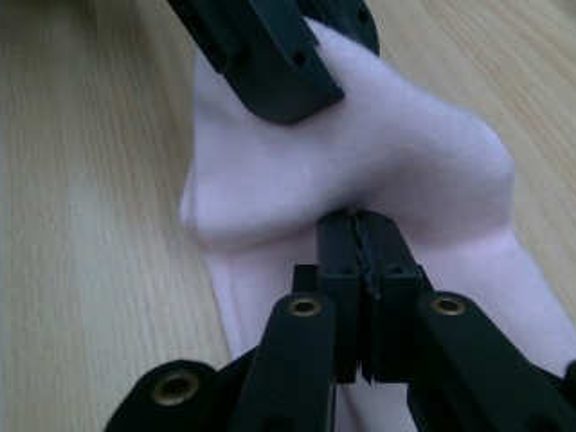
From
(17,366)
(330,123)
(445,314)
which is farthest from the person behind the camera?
(17,366)

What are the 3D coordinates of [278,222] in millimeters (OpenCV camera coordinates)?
(-2, 1, 91)

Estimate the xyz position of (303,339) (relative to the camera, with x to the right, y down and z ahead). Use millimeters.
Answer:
(2, 18, 56)

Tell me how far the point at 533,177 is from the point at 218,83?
10.6 cm

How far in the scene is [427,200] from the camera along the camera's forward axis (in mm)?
89

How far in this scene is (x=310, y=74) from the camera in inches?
2.67

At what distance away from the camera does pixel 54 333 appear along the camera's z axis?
11.0 centimetres

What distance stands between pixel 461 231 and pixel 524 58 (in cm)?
10.1

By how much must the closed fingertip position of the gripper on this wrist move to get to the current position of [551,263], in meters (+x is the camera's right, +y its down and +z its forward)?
(0.062, 0.008, 0.000)

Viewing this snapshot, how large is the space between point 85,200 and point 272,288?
7.1 cm

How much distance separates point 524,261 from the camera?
103 mm

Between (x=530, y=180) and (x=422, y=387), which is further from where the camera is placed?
(x=530, y=180)

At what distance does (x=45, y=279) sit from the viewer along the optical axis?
0.383ft

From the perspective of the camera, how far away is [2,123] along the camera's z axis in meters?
0.145

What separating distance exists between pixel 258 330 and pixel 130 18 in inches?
5.68

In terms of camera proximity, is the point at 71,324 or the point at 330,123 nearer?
the point at 330,123

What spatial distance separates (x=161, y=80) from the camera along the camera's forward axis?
0.152m

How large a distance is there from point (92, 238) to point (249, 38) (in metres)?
0.084

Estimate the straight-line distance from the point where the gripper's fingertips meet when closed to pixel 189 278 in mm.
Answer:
48

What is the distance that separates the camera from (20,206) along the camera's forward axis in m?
0.128

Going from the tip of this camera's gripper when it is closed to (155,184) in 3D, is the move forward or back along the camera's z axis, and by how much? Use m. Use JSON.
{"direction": "forward", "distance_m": 0.019}

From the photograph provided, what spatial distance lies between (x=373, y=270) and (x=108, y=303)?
0.078 meters

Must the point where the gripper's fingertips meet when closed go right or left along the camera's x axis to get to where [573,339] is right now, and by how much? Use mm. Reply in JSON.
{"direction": "right", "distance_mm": 55}

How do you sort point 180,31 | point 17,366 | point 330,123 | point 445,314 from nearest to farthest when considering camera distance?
point 445,314, point 330,123, point 17,366, point 180,31

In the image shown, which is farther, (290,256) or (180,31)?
(180,31)

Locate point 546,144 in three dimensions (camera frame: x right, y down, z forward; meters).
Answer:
(0.092, -0.025, 0.132)

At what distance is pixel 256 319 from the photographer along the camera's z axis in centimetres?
9.7
